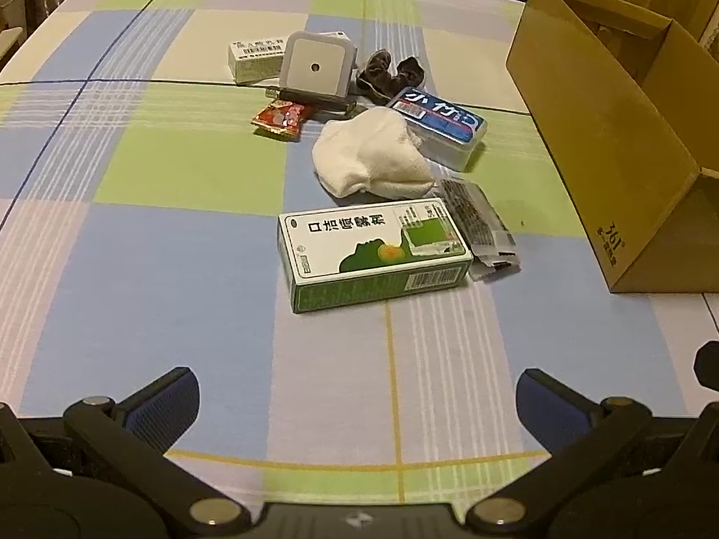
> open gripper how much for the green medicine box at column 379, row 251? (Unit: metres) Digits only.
0.063
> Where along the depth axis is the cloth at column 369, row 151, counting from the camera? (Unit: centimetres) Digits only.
34.2
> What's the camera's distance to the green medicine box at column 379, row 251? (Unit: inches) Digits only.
11.8
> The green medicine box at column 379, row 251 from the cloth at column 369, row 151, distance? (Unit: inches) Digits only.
3.2
